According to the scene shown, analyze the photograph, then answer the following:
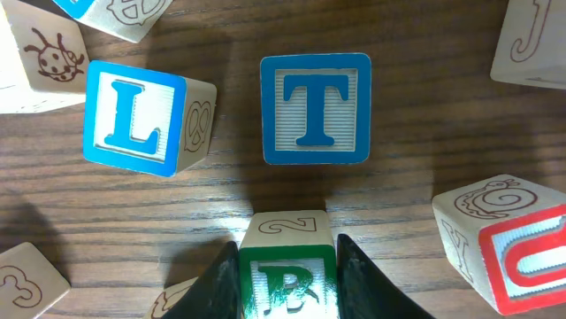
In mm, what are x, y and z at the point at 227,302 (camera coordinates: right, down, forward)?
(-14, 38, 75)

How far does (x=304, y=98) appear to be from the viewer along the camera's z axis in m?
0.079

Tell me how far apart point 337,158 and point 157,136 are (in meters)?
0.052

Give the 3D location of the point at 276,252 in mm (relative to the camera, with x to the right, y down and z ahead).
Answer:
(-1, 28, 84)

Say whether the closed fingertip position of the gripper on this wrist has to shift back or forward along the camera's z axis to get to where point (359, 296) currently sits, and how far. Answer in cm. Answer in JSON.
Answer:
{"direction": "back", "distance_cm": 2.6}

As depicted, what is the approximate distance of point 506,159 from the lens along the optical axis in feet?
0.352

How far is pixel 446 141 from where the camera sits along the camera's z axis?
108mm

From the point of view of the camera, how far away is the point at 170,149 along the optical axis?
0.276 ft

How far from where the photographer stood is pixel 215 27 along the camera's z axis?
10.6 centimetres

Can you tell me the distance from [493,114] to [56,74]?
0.154 metres

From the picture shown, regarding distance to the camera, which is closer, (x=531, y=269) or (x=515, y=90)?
(x=531, y=269)

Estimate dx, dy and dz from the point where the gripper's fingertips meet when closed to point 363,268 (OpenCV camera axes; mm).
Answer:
(21, -8, -24)

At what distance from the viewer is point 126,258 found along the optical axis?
0.125 meters

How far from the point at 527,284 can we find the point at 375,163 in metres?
0.057

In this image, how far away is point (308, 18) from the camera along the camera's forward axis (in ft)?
0.340

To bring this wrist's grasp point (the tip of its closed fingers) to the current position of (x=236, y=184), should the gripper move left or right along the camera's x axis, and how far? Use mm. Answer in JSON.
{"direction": "left", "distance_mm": 17}

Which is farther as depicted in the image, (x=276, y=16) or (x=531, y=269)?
(x=276, y=16)

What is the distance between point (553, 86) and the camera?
0.316ft

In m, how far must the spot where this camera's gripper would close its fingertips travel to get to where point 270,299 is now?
0.012

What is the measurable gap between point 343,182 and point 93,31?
11.3 centimetres

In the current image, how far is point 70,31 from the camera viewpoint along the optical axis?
0.104 metres

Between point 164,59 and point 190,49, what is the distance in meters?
0.011

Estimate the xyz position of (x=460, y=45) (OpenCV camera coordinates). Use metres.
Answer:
(0.065, -0.040, 0.102)

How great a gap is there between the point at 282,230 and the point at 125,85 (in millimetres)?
66
